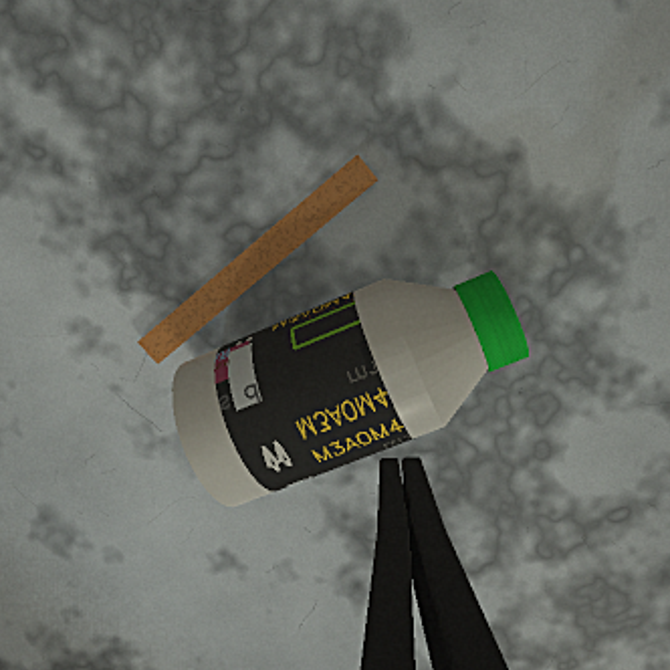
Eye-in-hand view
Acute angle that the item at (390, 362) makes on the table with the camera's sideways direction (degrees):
24°
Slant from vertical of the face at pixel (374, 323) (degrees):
43°
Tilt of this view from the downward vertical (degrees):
17°
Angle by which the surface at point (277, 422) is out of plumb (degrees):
81°
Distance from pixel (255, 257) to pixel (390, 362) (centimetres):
7 cm
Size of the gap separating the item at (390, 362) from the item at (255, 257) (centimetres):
1 cm
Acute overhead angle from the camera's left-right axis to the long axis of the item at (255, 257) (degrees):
40°
